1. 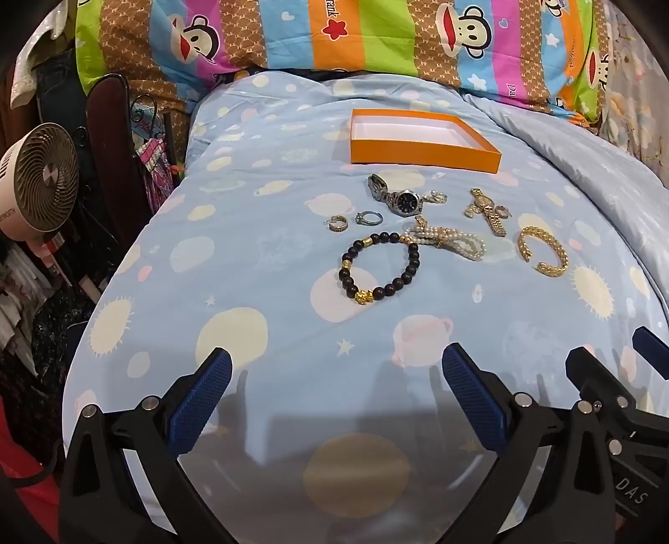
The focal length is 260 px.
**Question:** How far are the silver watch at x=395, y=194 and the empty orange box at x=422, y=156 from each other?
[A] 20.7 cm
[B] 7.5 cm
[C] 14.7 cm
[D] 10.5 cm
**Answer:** [D]

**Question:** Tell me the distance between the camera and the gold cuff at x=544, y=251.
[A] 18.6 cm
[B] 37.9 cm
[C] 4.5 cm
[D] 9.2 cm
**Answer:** [A]

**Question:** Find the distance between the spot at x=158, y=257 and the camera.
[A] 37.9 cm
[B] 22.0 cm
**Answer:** [B]

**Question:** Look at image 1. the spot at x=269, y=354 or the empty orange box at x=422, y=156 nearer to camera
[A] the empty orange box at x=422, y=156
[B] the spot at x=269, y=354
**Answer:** [B]

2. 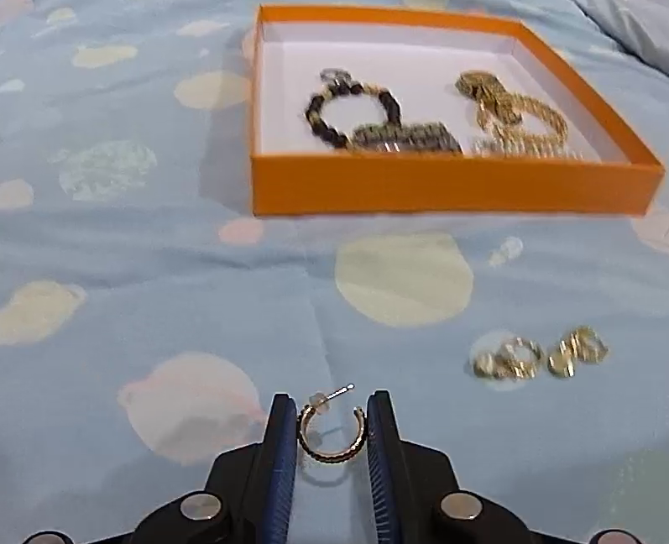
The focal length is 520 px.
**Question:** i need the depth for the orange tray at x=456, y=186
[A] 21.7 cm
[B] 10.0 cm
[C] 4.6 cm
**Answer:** [A]

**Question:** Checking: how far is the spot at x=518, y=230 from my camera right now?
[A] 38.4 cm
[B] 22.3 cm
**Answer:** [B]

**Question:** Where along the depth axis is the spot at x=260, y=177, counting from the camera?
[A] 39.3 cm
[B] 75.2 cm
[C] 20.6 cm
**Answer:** [C]

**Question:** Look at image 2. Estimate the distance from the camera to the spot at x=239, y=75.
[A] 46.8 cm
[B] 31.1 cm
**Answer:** [B]

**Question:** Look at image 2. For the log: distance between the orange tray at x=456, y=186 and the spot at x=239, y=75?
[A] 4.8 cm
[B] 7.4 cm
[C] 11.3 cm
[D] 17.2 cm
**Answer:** [D]

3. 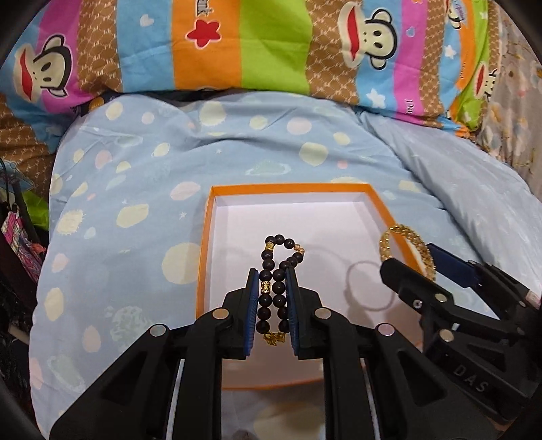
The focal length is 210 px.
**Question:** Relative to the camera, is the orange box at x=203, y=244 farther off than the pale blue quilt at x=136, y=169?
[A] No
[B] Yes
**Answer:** [A]

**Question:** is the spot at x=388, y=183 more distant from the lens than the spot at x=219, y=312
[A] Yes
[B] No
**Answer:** [A]

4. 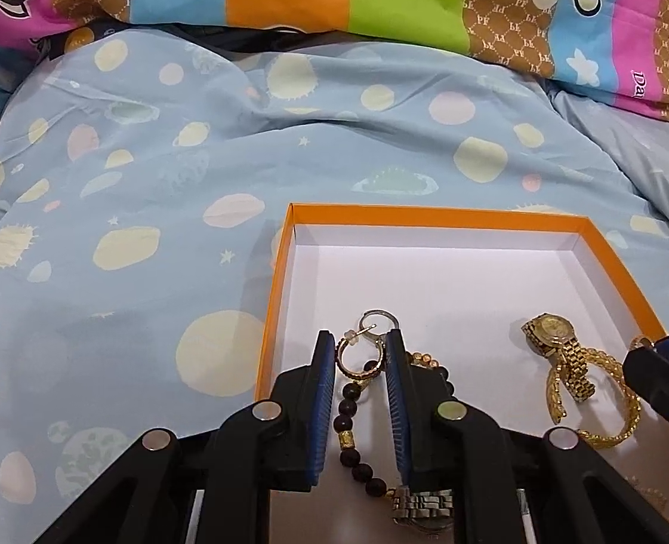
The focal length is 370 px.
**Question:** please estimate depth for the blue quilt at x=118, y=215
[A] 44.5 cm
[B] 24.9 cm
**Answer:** [B]

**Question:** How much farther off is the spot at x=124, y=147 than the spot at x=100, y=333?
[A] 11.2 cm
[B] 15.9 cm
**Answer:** [B]

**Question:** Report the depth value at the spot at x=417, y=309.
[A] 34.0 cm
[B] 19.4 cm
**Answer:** [B]

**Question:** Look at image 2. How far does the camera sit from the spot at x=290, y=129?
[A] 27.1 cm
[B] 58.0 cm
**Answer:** [A]

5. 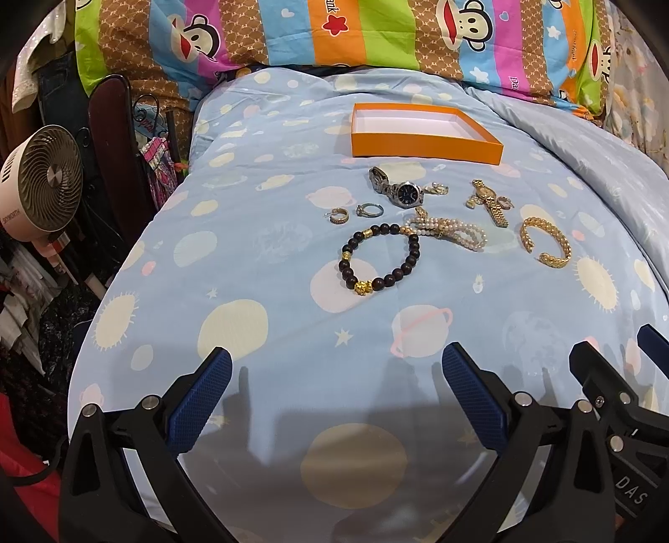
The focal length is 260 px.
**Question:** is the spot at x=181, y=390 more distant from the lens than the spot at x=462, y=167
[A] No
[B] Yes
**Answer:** [A]

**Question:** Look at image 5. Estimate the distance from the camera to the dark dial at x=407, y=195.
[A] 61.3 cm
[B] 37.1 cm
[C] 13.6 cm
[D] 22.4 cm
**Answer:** [D]

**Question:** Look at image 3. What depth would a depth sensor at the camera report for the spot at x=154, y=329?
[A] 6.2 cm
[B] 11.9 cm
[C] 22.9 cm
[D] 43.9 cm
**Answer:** [A]

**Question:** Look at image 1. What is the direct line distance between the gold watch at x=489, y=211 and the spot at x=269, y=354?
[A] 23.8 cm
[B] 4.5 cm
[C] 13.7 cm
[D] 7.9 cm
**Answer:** [A]

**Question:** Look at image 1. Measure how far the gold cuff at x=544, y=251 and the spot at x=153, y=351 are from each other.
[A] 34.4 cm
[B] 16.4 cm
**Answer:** [A]

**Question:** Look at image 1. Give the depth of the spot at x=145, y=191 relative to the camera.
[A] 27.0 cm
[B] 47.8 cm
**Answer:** [B]

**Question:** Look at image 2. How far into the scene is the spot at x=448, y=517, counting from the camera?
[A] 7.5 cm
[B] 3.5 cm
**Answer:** [A]

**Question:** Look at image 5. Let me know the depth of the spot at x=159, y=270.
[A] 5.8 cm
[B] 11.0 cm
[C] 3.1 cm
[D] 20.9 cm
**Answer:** [D]

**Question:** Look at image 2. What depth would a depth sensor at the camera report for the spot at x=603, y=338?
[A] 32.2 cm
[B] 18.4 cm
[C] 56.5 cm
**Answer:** [B]

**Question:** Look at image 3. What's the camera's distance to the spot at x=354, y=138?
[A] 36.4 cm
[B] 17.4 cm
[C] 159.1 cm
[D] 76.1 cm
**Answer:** [A]

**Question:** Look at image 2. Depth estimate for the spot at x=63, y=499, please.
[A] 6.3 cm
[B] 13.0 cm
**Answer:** [B]

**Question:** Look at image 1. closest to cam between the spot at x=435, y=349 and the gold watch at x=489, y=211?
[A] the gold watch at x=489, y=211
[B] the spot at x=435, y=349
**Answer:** [B]

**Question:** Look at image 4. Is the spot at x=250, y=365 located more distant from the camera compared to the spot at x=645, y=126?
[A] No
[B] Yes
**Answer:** [A]

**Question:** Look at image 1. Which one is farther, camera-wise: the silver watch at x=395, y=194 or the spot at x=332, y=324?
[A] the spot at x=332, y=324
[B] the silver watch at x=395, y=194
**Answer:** [B]

